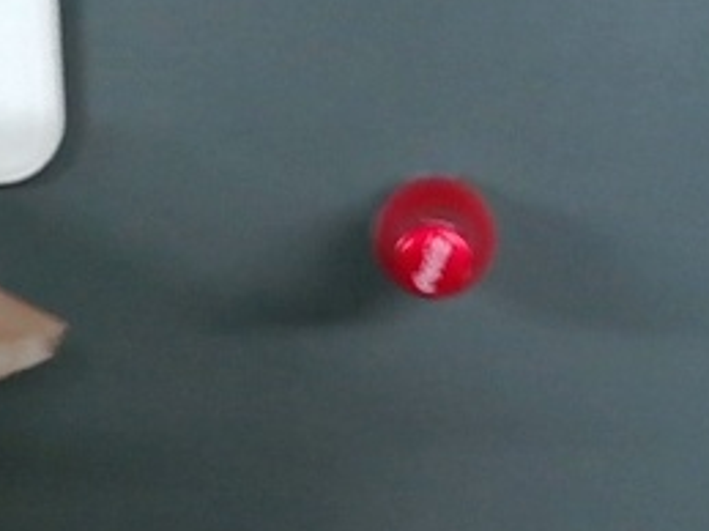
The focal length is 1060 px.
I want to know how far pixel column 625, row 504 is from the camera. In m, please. 0.582
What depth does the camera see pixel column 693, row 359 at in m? 0.571
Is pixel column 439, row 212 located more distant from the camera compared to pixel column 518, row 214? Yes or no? no
